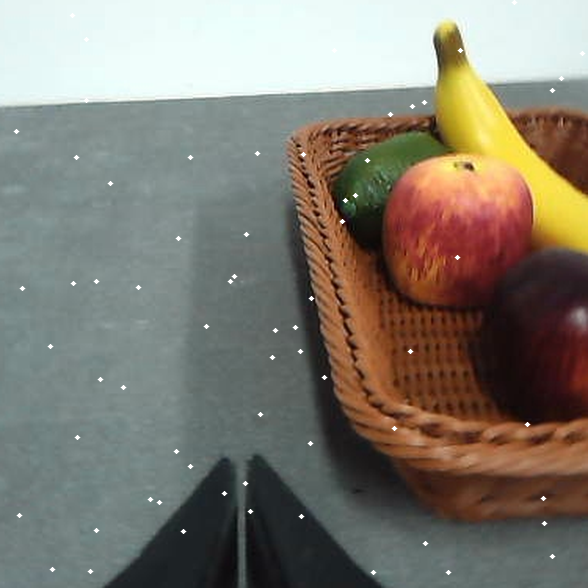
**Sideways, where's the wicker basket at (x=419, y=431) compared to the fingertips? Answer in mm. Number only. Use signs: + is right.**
52

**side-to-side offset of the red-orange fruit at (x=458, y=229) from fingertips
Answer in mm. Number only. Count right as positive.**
95

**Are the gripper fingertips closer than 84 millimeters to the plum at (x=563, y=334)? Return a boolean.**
false

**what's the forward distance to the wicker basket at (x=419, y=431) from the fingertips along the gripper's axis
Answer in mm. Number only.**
81

